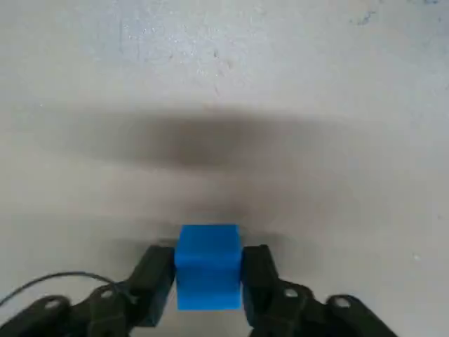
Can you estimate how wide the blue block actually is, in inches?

Approximately 1.2 inches

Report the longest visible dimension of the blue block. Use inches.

Approximately 1.8 inches

